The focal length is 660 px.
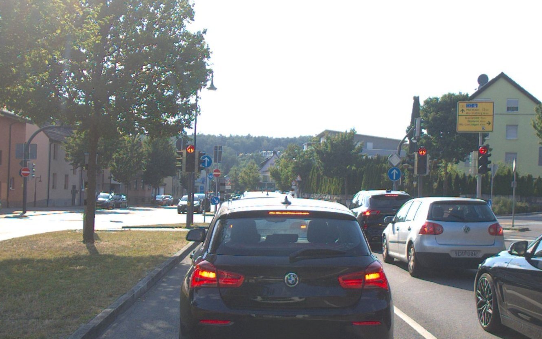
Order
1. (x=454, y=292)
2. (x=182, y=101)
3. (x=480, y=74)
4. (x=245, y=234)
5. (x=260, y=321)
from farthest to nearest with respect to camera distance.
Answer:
(x=480, y=74)
(x=182, y=101)
(x=454, y=292)
(x=245, y=234)
(x=260, y=321)

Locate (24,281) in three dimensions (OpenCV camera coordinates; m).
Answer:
(-3.75, 1.62, 9.92)

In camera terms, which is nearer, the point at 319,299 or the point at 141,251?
the point at 319,299

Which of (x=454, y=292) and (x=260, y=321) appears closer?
(x=260, y=321)

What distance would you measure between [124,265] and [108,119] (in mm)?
4450

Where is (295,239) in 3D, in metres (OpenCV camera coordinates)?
(0.21, 0.56, 5.54)

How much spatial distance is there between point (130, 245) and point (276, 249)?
1279 cm

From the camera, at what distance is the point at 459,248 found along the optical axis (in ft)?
39.3

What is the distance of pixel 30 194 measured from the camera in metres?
60.4

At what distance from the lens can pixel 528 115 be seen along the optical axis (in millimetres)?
69042

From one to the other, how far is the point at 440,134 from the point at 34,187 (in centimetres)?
3630

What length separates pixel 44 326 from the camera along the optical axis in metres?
6.58

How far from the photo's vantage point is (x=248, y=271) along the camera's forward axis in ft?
16.3

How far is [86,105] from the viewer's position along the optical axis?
1608cm

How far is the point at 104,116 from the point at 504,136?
61212 millimetres

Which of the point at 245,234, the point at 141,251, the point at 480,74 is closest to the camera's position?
the point at 245,234

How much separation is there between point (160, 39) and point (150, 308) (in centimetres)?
793

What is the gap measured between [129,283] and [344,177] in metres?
53.9

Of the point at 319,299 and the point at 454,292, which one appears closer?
the point at 319,299

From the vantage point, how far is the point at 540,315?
7669mm

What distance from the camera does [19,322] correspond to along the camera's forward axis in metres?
6.66

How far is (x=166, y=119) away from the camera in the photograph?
16.9 m

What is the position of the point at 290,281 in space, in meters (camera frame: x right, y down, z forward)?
(0.14, 0.78, 4.85)
